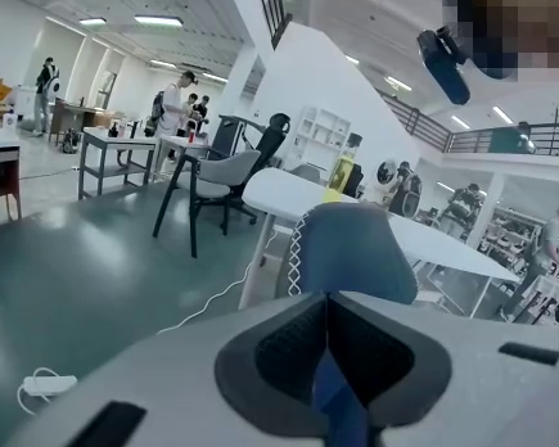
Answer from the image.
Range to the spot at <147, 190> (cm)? 198.2 cm.
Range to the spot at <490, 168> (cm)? 263.2 cm.
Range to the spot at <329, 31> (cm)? 462.1 cm.
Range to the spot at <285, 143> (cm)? 348.9 cm.
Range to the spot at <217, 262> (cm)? 136.1 cm.
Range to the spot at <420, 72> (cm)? 432.5 cm.
